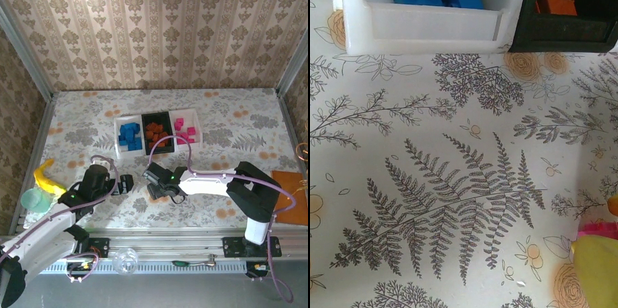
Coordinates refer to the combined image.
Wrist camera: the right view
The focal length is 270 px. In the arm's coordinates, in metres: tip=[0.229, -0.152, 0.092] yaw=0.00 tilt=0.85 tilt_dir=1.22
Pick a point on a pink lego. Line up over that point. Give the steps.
Pink lego: at (612, 228)
Where the gripper would land: (394, 250)
Error right in the picture ≈ 0.152 m
Error up in the picture ≈ 0.012 m
Picture right, in the arm's axes = (cos(yaw), sin(yaw)) = (cos(0.00), sin(0.00)) = (1.000, 0.000)
Picture up, in the arm's axes = (-sin(yaw), cos(yaw)) = (0.000, 1.000)
Move = error right × picture right + error up × picture up = 0.152 × (1.000, 0.000) + 0.012 × (0.000, 1.000) = (0.152, 0.012) m
Goal = tip + move = (0.229, -0.152) + (0.152, 0.012) = (0.381, -0.140) m
Distance to move = √(0.152² + 0.012²) = 0.152 m
Lined up before moving (within 0.02 m)? 0.152 ≥ 0.02, so no
